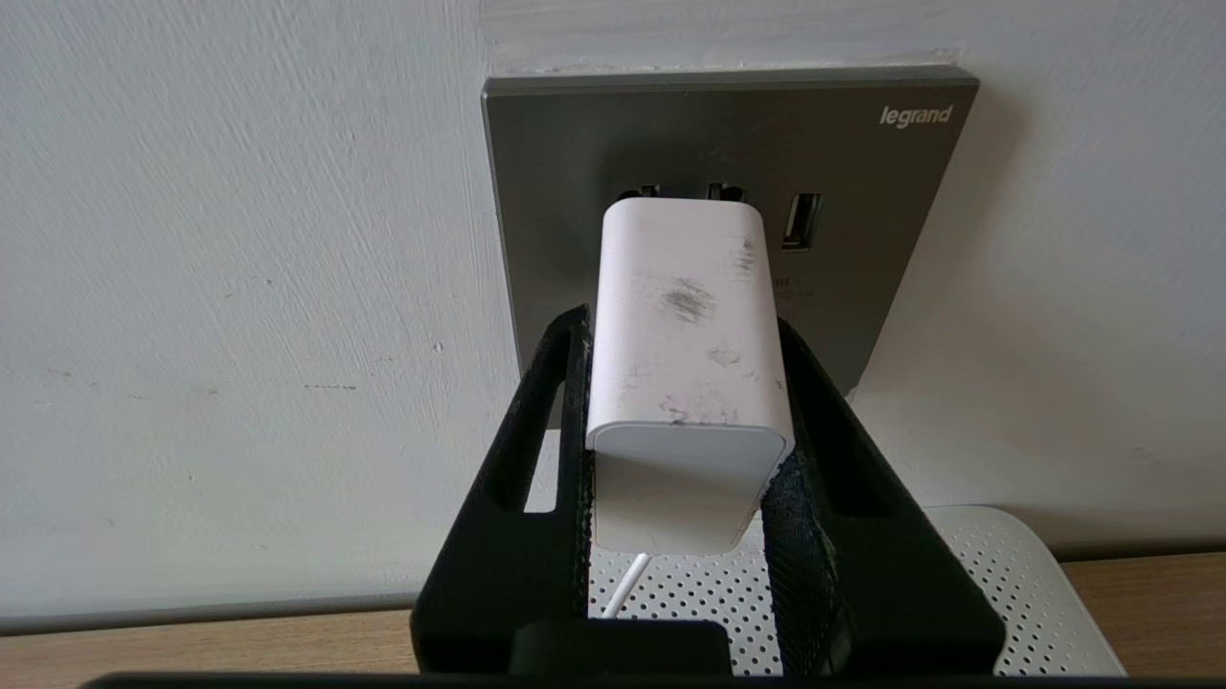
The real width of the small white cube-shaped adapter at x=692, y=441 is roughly 3 cm.
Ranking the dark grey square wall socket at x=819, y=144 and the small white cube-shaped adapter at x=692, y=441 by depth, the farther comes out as the dark grey square wall socket.
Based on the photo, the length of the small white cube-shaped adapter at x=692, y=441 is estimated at 6 cm.
